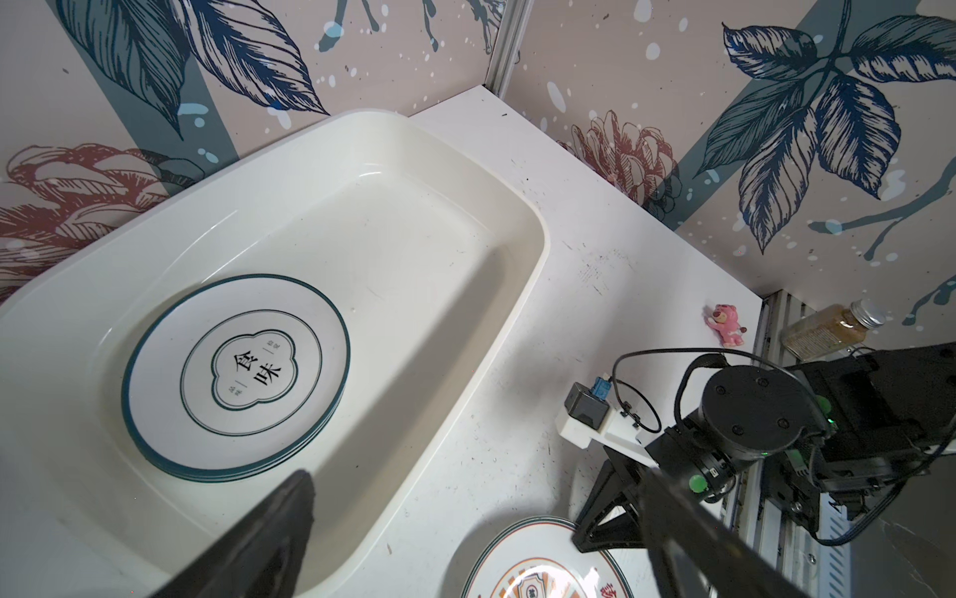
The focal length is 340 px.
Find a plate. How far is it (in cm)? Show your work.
Location: (237, 368)
Opposite edges: (189, 294), (284, 459)
Span in the image = sqrt((284 - 189)^2 + (459 - 294)^2) = 190 px
Real span ≈ 18.1 cm
Distance = focal length * real span / span in the image = 340 * 18.1 / 190 = 32.4 cm
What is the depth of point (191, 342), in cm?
32.1
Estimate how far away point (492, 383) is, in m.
0.41
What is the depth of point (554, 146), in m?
0.70
